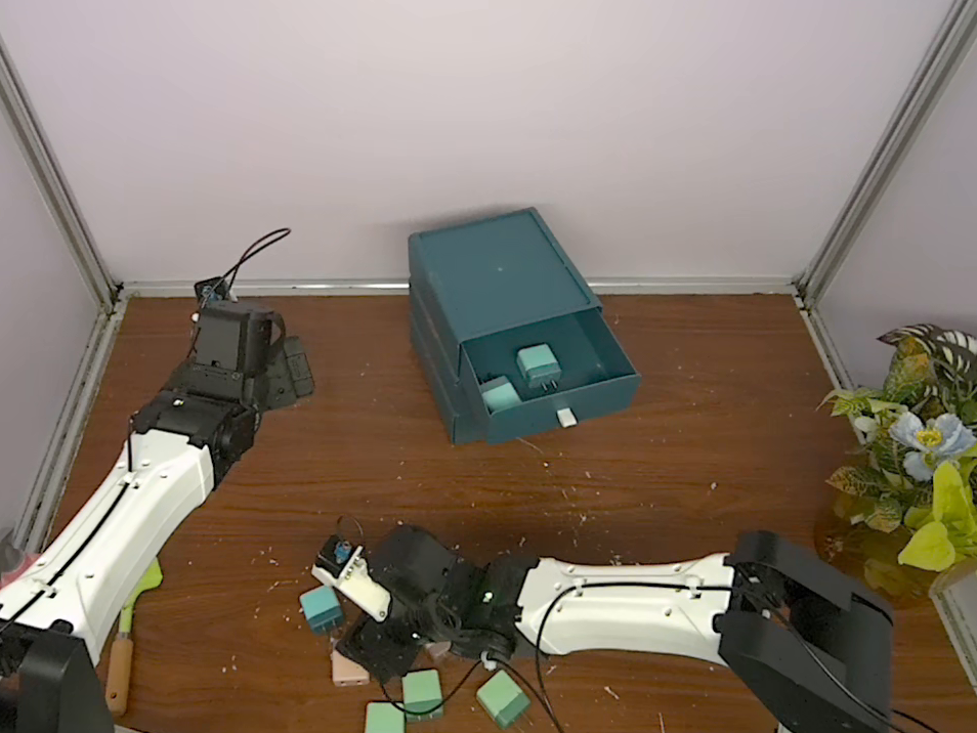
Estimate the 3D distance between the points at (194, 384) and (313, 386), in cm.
17.1
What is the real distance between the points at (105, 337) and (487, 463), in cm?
66.5
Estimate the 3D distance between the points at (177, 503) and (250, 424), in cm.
10.5
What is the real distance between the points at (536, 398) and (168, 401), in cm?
39.2
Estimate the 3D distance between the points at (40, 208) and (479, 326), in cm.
70.3
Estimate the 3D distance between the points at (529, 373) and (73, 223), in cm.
74.0
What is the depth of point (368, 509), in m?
0.984
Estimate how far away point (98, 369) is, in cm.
116.6
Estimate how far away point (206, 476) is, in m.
0.579
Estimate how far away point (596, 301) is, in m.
0.913
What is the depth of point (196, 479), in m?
0.575
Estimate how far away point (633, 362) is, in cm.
86.1
